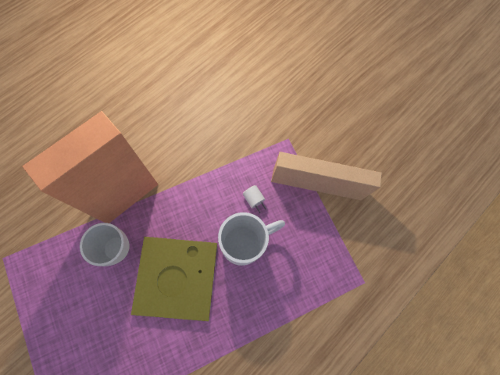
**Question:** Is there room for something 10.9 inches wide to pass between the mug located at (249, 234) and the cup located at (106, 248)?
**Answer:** no

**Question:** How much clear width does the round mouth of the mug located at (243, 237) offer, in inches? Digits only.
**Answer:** 2.7

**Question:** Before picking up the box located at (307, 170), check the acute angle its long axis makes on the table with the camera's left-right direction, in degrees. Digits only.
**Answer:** 11

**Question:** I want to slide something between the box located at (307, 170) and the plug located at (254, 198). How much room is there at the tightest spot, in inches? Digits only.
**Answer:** 1.2

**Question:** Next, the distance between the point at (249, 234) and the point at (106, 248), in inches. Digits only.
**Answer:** 10.1

